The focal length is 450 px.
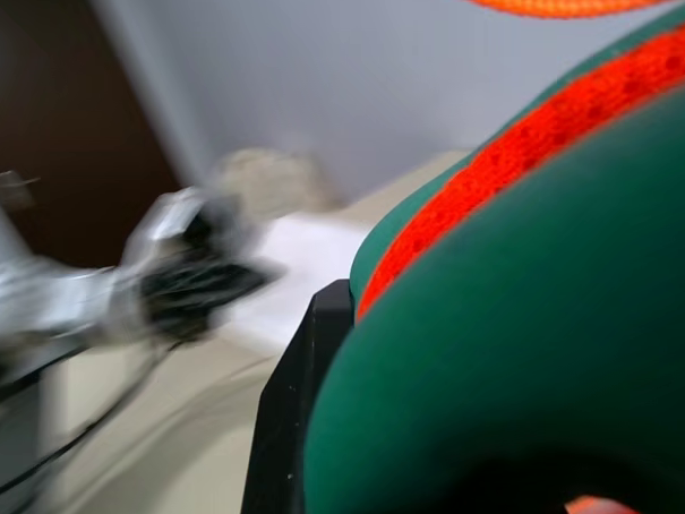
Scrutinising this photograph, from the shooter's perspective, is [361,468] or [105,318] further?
[105,318]

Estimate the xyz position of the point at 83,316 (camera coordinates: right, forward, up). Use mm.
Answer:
(-188, 319, -43)

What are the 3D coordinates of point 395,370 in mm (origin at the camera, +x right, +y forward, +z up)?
(7, 61, -15)

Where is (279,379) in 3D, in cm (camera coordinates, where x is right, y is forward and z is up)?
(-1.1, 7.8, -2.2)

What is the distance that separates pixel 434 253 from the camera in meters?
0.061

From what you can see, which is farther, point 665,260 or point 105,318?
point 105,318

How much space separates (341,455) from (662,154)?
0.055 meters

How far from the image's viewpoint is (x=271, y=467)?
0.223 ft

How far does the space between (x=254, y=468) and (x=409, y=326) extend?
35mm

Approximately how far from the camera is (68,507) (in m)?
0.376

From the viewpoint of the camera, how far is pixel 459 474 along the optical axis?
0.063m

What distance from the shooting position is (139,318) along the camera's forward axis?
31.6 cm

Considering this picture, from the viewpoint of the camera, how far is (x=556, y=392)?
0.181 feet

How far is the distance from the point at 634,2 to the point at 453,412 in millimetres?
84

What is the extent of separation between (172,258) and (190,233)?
0.072ft

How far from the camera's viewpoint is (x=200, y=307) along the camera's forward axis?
0.307 m

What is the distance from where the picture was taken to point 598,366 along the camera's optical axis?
5.3 centimetres

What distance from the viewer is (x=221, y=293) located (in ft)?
1.014

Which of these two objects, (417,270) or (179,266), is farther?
(179,266)

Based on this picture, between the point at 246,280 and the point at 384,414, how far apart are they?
0.870 feet

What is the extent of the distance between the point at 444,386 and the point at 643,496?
0.034 m
